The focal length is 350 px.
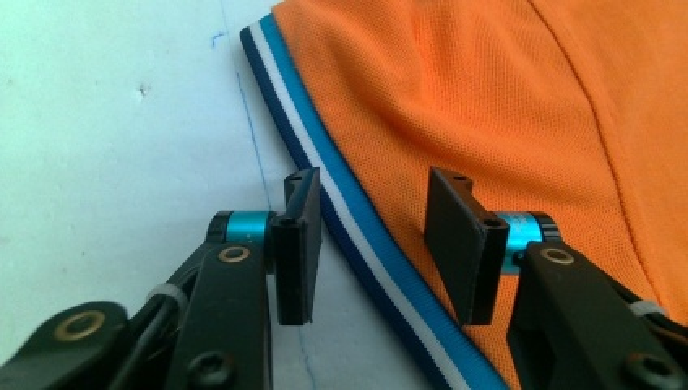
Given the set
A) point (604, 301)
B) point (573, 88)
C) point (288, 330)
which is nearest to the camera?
point (604, 301)

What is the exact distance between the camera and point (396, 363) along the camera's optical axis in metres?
0.100

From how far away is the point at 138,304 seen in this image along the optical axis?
9.5 cm

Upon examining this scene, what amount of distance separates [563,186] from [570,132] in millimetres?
26

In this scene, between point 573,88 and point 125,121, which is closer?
point 125,121

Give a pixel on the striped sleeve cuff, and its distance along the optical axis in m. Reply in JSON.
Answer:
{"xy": [341, 212], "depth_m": 0.113}

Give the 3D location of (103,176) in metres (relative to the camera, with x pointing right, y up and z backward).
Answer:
(-0.073, 0.005, -0.107)

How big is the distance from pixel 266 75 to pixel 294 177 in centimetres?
4.9

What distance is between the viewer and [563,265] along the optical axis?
0.066 meters

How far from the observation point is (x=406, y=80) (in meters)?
0.124

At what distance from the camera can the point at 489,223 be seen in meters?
0.073

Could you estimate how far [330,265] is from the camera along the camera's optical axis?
0.108 metres

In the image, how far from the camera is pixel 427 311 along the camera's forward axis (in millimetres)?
105

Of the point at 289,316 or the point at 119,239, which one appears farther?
the point at 119,239

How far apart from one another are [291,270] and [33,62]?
0.394ft

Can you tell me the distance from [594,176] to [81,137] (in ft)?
0.582

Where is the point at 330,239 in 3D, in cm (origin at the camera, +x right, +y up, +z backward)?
(-0.4, -1.4, -11.1)

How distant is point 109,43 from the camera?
0.125 m
